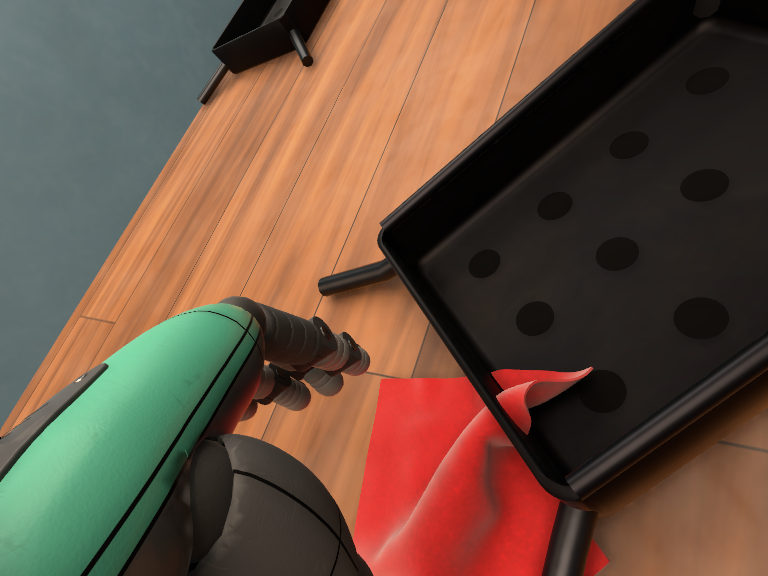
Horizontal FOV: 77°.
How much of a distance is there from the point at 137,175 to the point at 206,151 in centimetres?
74.0

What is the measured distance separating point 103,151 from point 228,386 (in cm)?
137.0

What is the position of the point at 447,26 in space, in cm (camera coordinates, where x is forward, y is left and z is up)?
(49.7, -6.6, 27.0)

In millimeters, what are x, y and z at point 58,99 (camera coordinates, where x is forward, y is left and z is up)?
(1152, 780, 451)

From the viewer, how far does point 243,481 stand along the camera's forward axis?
0.090 m

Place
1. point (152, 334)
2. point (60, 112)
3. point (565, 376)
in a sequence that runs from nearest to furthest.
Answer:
point (152, 334), point (565, 376), point (60, 112)

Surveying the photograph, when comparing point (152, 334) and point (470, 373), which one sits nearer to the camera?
point (152, 334)

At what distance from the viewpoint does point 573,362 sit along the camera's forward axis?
250 mm

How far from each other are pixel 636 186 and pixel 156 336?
0.890ft

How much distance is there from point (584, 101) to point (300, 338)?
26.0 cm

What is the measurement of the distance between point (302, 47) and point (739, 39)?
50.4 centimetres

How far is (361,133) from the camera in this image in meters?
0.486

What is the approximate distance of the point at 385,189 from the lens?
1.375 ft

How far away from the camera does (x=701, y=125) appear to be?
0.277 metres

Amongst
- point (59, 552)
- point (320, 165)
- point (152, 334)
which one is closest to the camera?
point (59, 552)

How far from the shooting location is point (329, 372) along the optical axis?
20.3 centimetres

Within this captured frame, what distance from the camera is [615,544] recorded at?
0.207 m

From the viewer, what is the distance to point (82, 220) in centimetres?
120.2

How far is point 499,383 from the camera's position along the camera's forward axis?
10.41 inches

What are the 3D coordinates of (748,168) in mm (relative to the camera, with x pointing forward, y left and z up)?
(250, -190, 62)

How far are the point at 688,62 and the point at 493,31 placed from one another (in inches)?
7.68

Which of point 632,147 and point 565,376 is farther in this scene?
point 632,147
